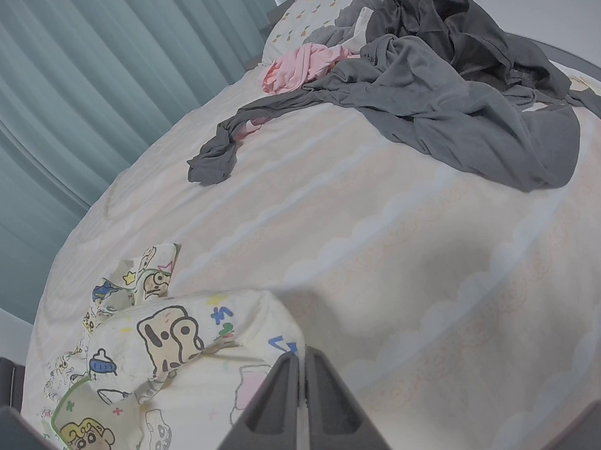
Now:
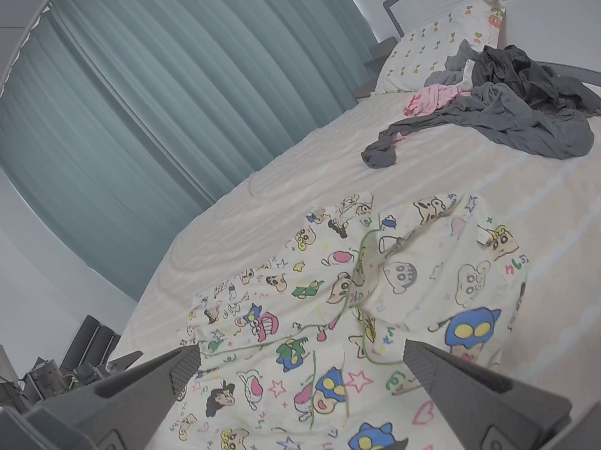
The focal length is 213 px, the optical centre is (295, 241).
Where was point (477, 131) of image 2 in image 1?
[362, 116]
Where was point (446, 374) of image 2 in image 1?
on the gripper
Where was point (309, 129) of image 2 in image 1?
[187, 110]
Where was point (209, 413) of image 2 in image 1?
out of view
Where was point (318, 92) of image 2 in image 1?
[201, 66]
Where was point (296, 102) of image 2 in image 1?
[174, 78]
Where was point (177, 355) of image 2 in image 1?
on the gripper
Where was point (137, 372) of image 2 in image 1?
on the gripper
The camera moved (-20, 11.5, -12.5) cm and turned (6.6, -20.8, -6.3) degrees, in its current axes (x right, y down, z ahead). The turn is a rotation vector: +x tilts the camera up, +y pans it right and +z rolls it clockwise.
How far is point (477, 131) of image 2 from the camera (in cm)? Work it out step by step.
Same point in image 1: (362, 116)
Lens distortion: too large to triangulate
Depth ≈ 32.7 cm
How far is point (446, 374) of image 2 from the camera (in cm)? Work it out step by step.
Same point in image 1: it moves with the camera, so can't triangulate
Depth ≈ 6.3 cm
